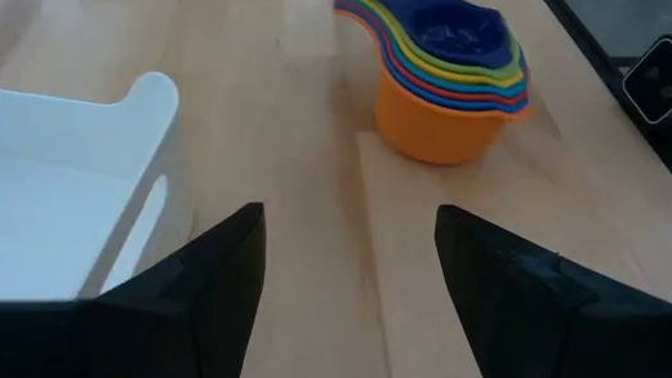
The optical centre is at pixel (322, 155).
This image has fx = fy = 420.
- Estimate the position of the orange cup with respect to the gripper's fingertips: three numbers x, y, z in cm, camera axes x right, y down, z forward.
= (5.5, -3.0, 11.6)
